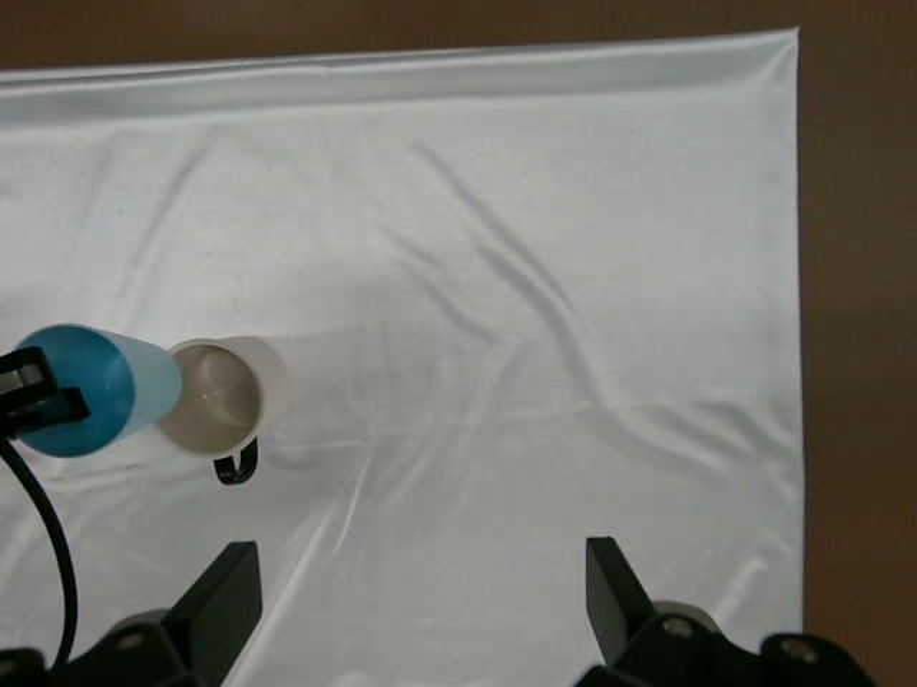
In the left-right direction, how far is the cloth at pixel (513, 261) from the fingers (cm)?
Roughly 6.1 centimetres to the right.
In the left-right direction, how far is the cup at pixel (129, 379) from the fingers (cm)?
Roughly 16.1 centimetres to the left.
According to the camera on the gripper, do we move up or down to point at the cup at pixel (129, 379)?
Up, toward the cup at pixel (129, 379).
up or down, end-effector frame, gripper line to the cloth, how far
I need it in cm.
Moving 9.7 centimetres up aligns it.
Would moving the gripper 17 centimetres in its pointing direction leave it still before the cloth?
yes
